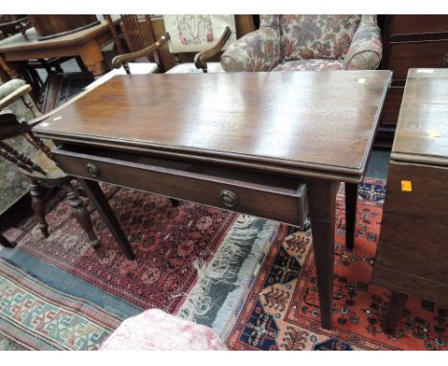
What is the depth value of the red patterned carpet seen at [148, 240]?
1.71 m
